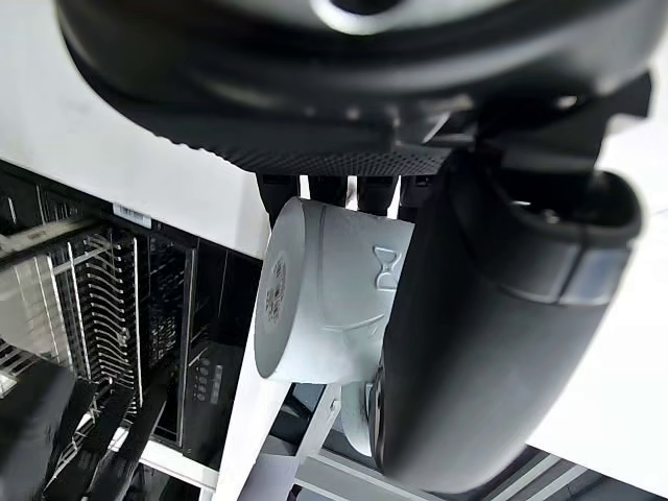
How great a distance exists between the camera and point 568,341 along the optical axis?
4.5cm

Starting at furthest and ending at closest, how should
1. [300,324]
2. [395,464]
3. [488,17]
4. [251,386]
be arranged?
[251,386] > [300,324] > [395,464] > [488,17]

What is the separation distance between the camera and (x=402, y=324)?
60mm

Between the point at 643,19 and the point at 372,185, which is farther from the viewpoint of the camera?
the point at 372,185

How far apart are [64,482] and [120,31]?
25.0cm

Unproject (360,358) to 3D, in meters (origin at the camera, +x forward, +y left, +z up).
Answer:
(0.095, -0.004, -0.028)

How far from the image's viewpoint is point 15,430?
116 millimetres

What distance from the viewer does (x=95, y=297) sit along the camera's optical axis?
511mm

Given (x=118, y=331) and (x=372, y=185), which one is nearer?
(x=372, y=185)

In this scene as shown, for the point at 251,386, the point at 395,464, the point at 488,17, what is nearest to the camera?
the point at 488,17

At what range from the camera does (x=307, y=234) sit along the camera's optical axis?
97mm

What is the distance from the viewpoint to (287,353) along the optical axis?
0.094 metres

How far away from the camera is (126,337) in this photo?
21.81 inches

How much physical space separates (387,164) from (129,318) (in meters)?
0.601

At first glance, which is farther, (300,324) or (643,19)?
(300,324)

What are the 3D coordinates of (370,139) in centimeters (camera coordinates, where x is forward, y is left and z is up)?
(5.3, -0.4, 2.2)

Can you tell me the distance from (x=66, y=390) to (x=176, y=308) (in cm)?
37.7

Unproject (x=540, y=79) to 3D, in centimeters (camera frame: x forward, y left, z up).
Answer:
(4.1, -2.5, 2.5)

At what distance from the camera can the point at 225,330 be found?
47.3 centimetres

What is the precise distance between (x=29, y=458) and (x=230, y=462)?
0.589 metres

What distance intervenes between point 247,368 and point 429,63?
48.9cm

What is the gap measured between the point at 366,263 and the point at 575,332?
0.061 metres

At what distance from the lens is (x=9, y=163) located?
41.8cm
